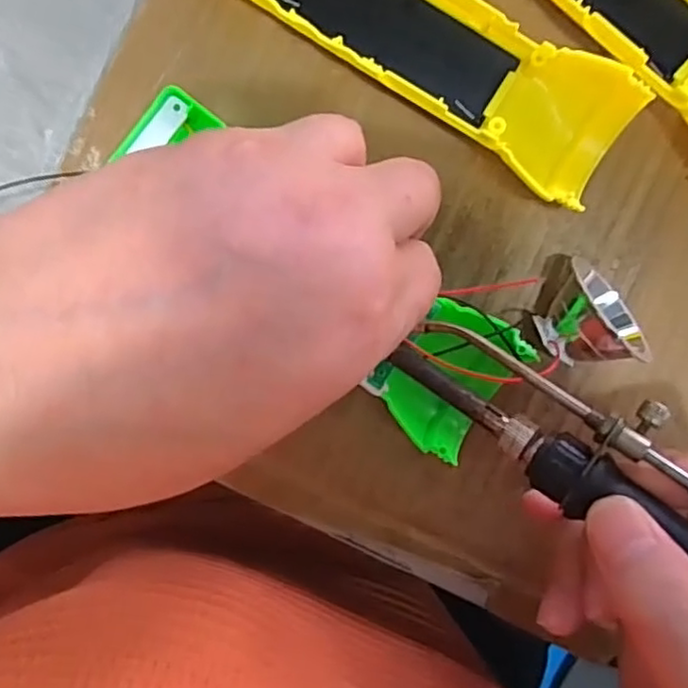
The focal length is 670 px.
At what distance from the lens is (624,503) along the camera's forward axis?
0.185 metres

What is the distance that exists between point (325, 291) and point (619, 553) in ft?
0.356

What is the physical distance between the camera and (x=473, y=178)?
25.9 centimetres

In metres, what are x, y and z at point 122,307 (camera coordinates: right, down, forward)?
(-0.044, -0.008, 0.134)

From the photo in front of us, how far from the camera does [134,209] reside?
143 millimetres

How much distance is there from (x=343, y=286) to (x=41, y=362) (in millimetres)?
62

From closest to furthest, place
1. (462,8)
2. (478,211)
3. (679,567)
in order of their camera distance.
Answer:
(679,567) < (462,8) < (478,211)

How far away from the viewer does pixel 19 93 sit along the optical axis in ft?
0.825

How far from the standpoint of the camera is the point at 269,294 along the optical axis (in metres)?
0.137

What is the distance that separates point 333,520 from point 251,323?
0.503ft

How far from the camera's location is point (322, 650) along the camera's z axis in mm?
238

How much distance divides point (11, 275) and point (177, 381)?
0.041 meters

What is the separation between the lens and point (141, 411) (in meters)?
0.135

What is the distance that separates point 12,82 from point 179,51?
66 millimetres

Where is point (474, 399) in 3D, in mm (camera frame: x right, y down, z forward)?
(41, 17, 216)

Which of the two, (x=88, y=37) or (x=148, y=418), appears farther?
(x=88, y=37)

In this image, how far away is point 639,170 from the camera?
260 millimetres

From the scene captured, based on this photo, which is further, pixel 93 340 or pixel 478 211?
pixel 478 211

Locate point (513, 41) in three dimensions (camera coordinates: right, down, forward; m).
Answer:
(0.061, -0.109, 0.236)

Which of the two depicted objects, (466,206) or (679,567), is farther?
(466,206)

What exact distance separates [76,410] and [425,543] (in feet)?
0.577

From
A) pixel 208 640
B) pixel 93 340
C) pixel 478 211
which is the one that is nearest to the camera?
pixel 93 340

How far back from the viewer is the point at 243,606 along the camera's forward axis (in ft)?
0.764
